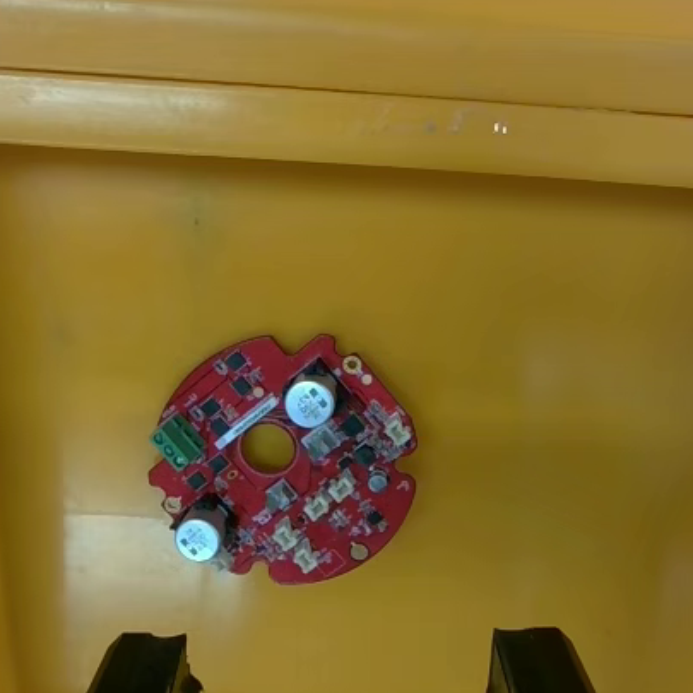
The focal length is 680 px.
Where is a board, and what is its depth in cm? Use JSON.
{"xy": [283, 459], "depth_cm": 24.1}
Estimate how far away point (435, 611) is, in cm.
27.3
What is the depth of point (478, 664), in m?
0.283
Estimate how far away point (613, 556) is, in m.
0.266
